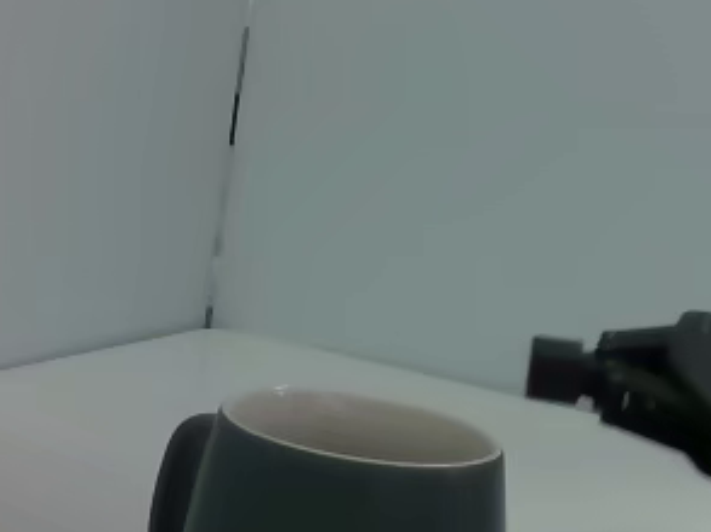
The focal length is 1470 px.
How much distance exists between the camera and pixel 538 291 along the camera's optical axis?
94.7 cm

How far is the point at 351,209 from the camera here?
3.235 ft

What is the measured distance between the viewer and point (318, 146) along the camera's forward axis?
0.989 metres

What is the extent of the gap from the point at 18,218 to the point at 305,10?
28.6cm

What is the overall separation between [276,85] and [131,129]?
0.493ft

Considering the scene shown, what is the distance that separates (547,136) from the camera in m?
0.933

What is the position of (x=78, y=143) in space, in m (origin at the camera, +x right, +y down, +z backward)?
(-0.157, -0.069, -0.824)

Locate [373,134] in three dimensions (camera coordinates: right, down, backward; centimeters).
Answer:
(1.2, -8.7, -97.4)

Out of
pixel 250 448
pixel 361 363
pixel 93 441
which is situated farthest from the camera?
pixel 361 363

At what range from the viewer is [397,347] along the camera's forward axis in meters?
0.986

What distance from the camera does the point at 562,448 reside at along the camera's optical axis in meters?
0.820

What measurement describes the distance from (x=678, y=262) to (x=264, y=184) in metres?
0.278

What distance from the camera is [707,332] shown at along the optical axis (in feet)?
1.763

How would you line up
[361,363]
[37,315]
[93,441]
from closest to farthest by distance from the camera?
[93,441]
[37,315]
[361,363]

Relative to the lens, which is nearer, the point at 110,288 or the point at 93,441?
the point at 93,441

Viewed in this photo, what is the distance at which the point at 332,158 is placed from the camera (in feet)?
3.237

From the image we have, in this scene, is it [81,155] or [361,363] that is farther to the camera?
[361,363]

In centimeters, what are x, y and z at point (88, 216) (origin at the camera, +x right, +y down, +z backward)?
(-15.6, -2.9, -85.0)

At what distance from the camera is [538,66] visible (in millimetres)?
929

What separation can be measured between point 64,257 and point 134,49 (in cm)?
13.1

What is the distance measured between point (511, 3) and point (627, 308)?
0.203m

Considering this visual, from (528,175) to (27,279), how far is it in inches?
12.84

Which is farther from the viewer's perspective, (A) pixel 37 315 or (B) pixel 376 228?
(B) pixel 376 228
